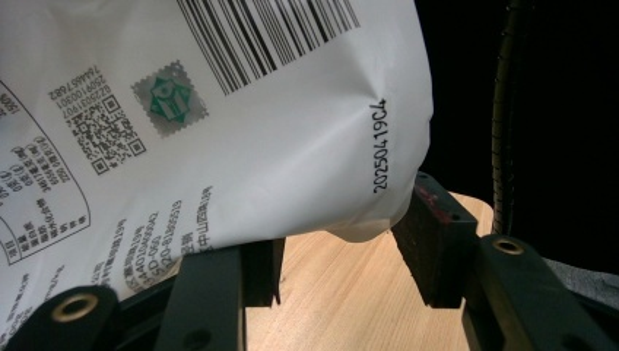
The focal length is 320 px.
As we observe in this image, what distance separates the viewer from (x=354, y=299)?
0.807ft

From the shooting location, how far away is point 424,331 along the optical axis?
221 millimetres

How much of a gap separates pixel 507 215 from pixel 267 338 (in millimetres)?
174

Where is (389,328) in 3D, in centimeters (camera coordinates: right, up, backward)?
(5.6, -10.8, -22.3)

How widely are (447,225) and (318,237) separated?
0.810 ft

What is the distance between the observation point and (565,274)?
3.359ft

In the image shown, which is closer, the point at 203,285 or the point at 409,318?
the point at 203,285

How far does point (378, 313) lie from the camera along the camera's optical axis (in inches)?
9.20

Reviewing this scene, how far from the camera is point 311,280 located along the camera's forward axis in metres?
0.26

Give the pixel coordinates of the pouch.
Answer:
(256, 110)

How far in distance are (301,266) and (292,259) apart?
12 millimetres

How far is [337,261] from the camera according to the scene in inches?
11.11

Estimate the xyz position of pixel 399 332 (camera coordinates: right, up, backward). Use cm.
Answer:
(6.2, -10.9, -22.0)

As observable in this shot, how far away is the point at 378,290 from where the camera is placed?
9.98 inches

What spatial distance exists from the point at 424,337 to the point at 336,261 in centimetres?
9.2

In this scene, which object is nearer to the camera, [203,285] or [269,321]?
[203,285]

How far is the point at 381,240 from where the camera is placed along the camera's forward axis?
30.5 centimetres

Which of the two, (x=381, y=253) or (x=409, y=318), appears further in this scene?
(x=381, y=253)
